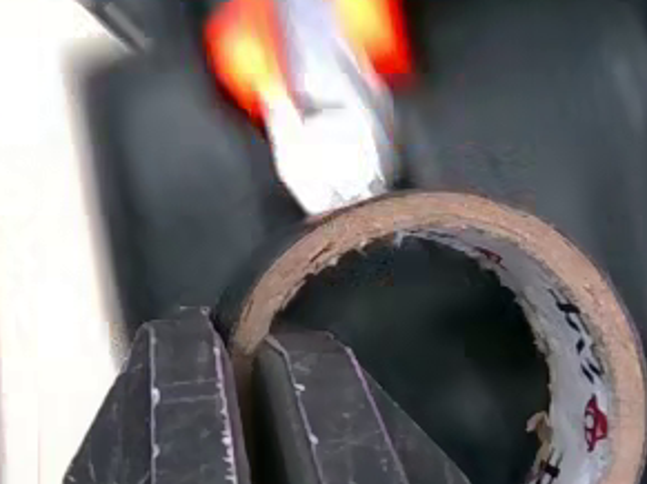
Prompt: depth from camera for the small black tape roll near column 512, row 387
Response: 12.4 centimeters.

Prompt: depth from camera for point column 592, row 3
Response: 13.8 centimeters.

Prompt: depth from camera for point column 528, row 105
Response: 13.3 centimeters.

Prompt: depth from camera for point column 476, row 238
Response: 10.9 centimeters.

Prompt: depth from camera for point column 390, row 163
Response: 13.6 centimeters.

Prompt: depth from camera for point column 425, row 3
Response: 14.4 centimeters.

